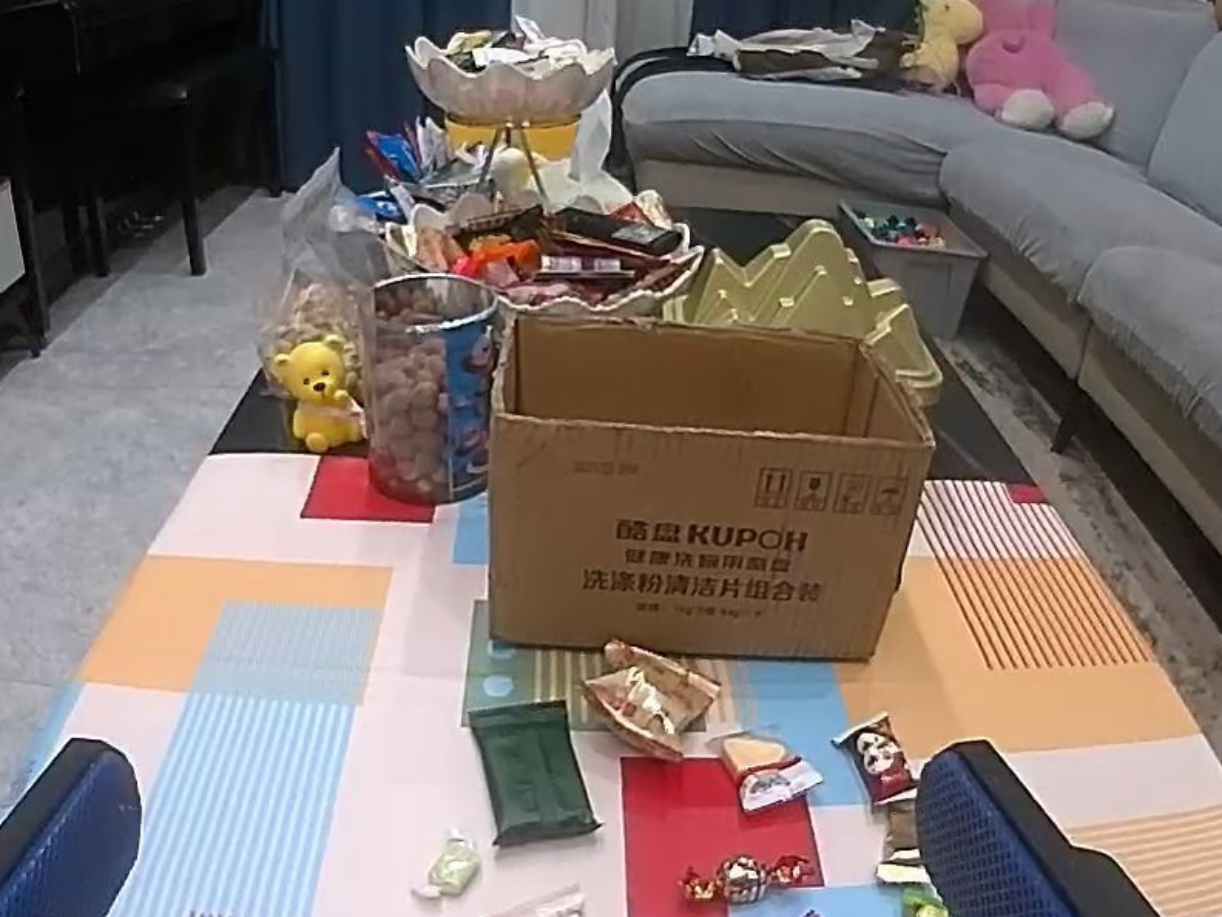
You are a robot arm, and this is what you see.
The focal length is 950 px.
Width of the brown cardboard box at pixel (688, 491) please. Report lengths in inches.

8.9 inches.

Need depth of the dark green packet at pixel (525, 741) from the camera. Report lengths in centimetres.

48.5 centimetres.

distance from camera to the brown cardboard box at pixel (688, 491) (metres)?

0.485 metres.

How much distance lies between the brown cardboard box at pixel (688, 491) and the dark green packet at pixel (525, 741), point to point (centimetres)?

15.6 centimetres.

